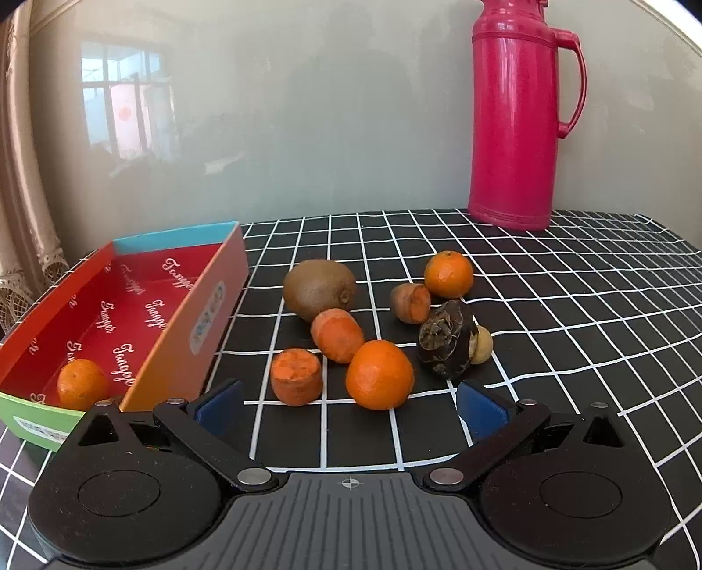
The direct distance between the desk at (571, 333) and the point at (388, 438) works out to 17.5 cm.
The camera depth at the desk at (571, 333) is 22.1 cm.
Weighing the point at (416, 313) against the point at (388, 438) for camera distance, the nearer is the point at (388, 438).
Comparing the point at (276, 48) with the point at (569, 216), the object at greater depth is the point at (569, 216).
From the lens, the point at (567, 403) is about 16.6 cm away.
When the point at (123, 354) and the point at (188, 344) are compared by camera distance, the farther is the point at (123, 354).
The distance of the point at (567, 403) from the point at (569, 216) is about 43.5 cm.
The point at (416, 313) lies at a distance from the point at (276, 48) of about 43.3 cm.
